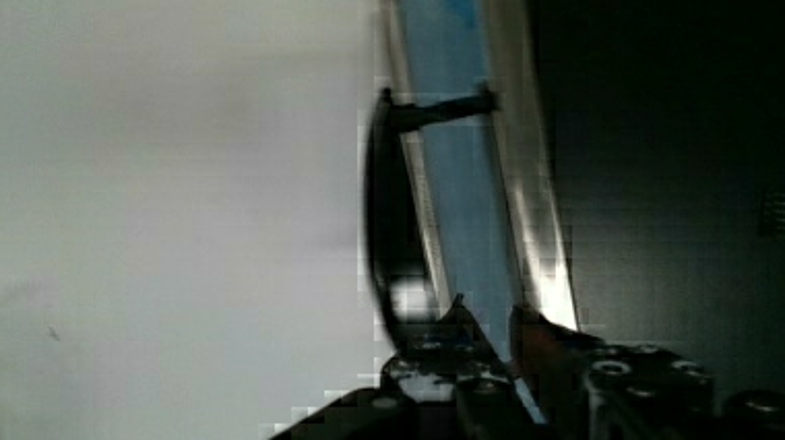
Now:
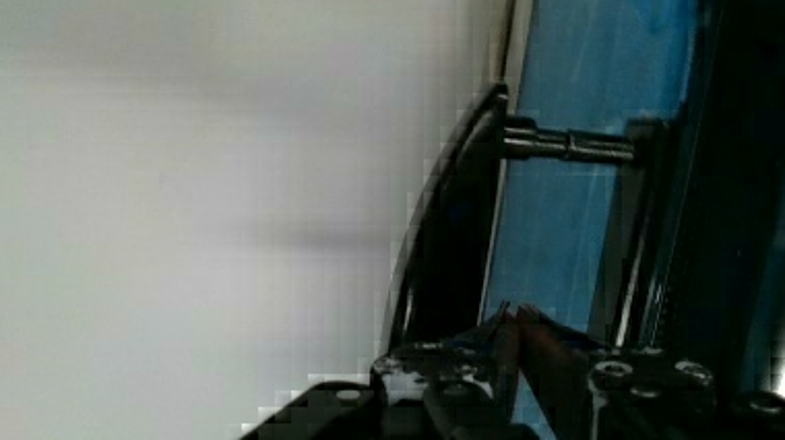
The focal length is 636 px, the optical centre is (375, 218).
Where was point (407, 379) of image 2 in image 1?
on the gripper
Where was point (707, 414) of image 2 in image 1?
on the gripper
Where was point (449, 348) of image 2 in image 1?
on the gripper
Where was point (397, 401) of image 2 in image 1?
on the gripper
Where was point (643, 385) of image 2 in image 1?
on the gripper
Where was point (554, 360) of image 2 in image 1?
on the gripper
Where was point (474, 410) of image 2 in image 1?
on the gripper
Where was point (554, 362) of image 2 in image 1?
on the gripper
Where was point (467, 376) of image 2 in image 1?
on the gripper
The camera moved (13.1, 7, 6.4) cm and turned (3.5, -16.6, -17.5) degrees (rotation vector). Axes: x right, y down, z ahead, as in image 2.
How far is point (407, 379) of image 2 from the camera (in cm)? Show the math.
Match in image 1: it moves with the camera, so can't triangulate
Depth by eye ≈ 11.6 cm
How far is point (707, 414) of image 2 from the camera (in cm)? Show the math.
Match in image 1: it moves with the camera, so can't triangulate
Depth by eye ≈ 10.7 cm
